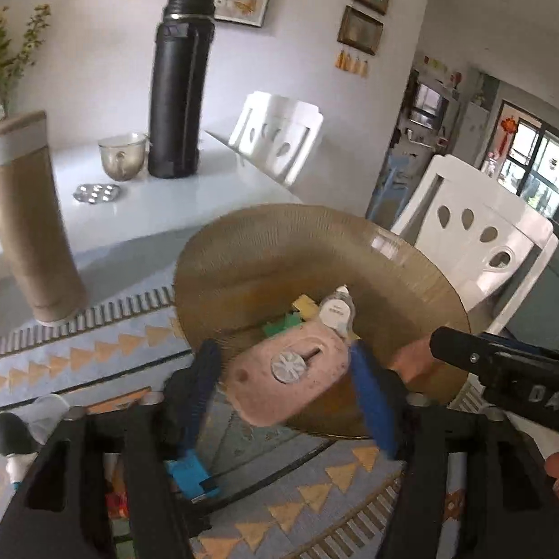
Seen from in front of a backlit sign showing this photo, does the white disc appear to the right or left of the black flask? Answer: right
Sorting the image centre and the black flask by x descending, which comes first, the object or the centre? Answer: the centre
From the middle of the image, which direction, left or right, should a sideways sweep go so that it meets the small blister tray at (97, 193) on its way to the border? Answer: left
